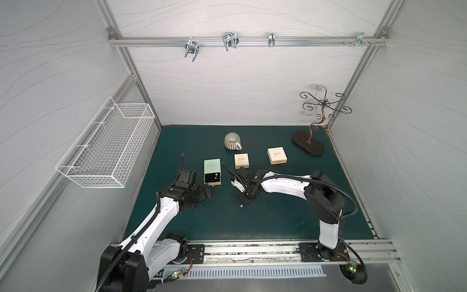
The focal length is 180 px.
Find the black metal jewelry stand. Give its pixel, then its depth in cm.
(304, 140), 113.6 cm
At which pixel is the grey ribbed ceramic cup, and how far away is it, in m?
(231, 138), 1.058 m
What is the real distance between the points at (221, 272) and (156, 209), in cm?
42.0
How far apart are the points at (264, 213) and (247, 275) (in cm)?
26.2
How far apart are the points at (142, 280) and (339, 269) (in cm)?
72.5
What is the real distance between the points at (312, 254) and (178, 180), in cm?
62.9
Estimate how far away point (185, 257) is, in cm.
72.8
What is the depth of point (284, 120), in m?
1.201
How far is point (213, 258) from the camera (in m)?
0.741
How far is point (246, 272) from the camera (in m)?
0.713
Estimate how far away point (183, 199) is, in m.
0.588
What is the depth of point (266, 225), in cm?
82.6
